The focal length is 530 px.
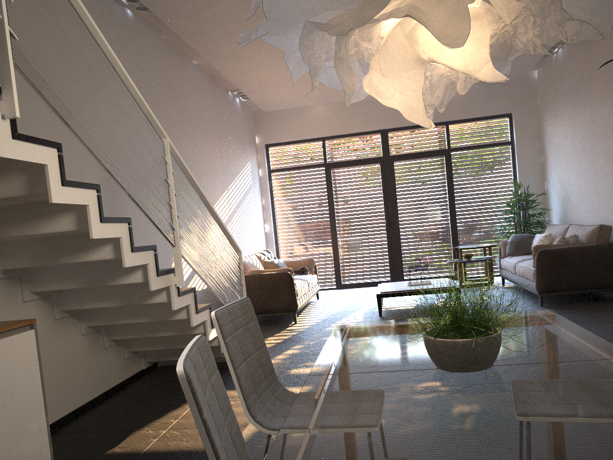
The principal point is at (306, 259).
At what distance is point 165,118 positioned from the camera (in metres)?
5.95

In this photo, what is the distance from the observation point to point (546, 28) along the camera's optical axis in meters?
1.56

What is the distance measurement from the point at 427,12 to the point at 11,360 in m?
2.25

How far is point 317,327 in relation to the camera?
646 centimetres

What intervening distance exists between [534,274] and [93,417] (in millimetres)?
5161

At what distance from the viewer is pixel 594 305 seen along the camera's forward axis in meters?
6.13

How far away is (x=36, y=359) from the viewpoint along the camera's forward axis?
2590 millimetres

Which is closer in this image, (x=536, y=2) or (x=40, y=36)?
(x=536, y=2)

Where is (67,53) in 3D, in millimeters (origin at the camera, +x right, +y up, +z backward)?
(-1123, 970, -2496)

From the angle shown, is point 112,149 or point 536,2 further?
point 112,149

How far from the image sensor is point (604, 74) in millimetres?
6547

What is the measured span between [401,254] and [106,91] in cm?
773

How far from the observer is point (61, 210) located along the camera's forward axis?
2737mm

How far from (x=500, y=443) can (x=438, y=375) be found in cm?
51

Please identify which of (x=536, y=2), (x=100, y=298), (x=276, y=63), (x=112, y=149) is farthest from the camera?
(x=276, y=63)

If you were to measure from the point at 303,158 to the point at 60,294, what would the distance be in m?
7.01

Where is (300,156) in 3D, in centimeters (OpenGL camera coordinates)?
(-12, 197, -1020)

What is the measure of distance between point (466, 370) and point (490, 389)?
0.53 feet

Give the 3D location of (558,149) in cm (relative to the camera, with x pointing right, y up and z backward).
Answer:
(404, 176, -849)

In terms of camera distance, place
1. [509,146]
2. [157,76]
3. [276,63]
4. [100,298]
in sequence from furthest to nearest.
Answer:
1. [509,146]
2. [276,63]
3. [157,76]
4. [100,298]

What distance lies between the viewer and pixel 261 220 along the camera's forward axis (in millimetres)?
9976

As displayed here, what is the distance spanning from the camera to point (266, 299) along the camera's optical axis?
269 inches

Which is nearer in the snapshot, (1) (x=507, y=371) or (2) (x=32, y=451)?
(1) (x=507, y=371)
